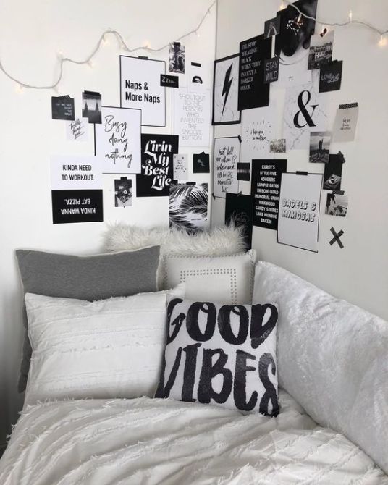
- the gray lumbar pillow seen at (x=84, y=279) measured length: 2 ft
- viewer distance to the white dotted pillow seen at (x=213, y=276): 9 ft
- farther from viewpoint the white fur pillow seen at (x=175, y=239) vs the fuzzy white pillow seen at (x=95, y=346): the white fur pillow
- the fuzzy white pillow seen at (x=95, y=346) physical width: 2 ft
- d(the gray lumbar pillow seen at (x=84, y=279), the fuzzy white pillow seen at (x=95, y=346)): 1 ft
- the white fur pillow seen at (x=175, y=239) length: 2 ft
